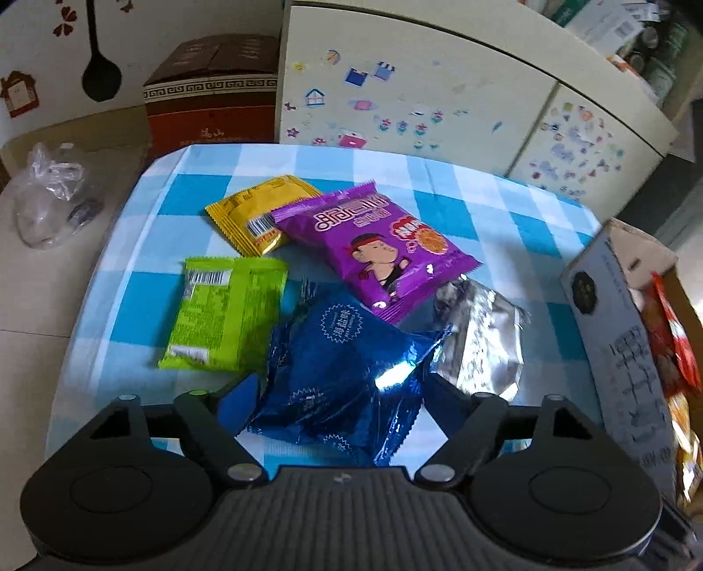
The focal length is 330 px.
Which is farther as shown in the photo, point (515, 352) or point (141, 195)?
point (141, 195)

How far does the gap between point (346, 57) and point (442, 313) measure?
22.2 centimetres

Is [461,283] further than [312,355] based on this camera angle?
Yes

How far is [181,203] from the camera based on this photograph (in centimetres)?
23.6

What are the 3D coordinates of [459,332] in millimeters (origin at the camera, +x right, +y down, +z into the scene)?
(67, 18, 178)

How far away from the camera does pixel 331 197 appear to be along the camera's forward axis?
0.725 ft

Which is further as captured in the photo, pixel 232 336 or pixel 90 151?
pixel 90 151

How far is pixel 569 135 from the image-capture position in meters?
0.272

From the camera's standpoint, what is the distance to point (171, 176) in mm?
252

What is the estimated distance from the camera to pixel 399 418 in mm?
132

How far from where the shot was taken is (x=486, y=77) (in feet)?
0.752

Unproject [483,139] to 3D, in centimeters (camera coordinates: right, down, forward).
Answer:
(14.9, -17.1, 29.1)

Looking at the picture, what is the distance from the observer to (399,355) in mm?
136

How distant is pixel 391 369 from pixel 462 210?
8.15 inches

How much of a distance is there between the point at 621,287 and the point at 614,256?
0.026 meters

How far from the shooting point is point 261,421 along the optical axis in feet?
0.456

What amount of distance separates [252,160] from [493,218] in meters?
0.233

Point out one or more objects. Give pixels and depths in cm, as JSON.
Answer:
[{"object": "yellow packet", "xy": [259, 211], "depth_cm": 22.1}, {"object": "purple packet", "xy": [374, 251], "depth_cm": 19.2}, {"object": "silver packet", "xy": [479, 343], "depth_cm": 17.5}, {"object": "green packet", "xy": [224, 312], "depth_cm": 18.0}, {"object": "blue foil bag", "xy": [343, 378], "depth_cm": 13.4}]
